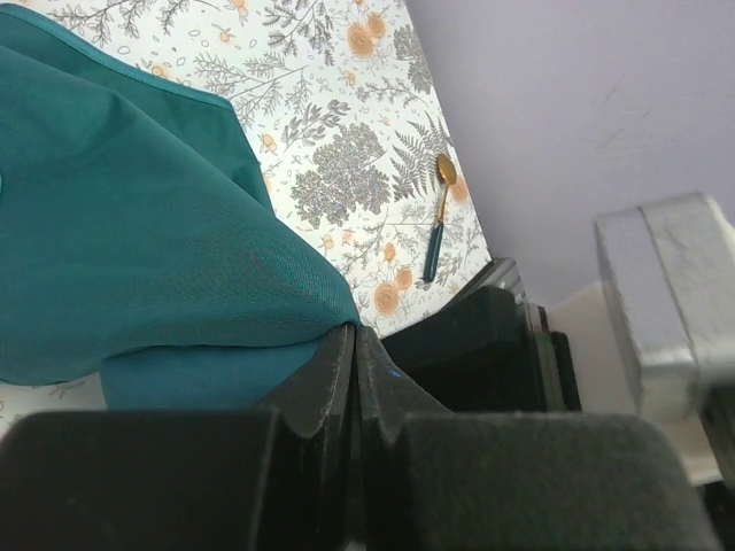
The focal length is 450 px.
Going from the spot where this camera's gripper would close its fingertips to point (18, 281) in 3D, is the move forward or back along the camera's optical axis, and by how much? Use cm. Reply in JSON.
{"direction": "forward", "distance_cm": 10.4}

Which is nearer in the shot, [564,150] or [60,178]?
[60,178]

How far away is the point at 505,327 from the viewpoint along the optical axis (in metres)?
0.14

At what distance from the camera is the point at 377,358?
0.11 meters

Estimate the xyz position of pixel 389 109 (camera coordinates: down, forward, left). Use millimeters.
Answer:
(-210, 554, -39)

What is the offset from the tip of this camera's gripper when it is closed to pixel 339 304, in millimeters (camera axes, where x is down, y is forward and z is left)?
(-9, 6, 5)

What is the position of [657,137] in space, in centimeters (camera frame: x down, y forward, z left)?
(-16.5, 51.6, -34.7)

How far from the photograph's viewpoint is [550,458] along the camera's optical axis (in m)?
0.03

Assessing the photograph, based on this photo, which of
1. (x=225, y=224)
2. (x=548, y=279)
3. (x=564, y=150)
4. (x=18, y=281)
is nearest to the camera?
(x=225, y=224)

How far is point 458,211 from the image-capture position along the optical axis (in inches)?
25.24

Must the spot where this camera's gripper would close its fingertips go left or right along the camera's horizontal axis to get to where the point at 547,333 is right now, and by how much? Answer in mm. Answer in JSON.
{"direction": "right", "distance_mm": 64}

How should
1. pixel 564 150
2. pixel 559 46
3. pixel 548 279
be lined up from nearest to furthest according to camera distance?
pixel 559 46, pixel 564 150, pixel 548 279

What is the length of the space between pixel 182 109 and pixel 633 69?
483 mm

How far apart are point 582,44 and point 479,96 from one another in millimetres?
141

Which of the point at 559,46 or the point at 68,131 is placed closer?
the point at 68,131

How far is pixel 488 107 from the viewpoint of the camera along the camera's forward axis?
62.2 cm

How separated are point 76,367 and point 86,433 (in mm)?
258

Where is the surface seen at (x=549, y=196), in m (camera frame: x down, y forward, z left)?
(-0.117, 0.634, -0.270)

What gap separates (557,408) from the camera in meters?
0.14

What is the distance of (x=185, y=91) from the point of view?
0.38m

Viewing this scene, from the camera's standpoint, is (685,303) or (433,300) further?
(433,300)

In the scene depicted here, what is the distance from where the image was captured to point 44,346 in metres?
0.24

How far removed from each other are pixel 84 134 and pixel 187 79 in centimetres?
13.5

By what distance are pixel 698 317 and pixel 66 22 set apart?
0.41 m

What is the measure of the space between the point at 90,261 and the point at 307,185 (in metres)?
0.25

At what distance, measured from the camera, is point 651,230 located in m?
0.10

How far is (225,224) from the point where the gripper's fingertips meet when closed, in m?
0.10
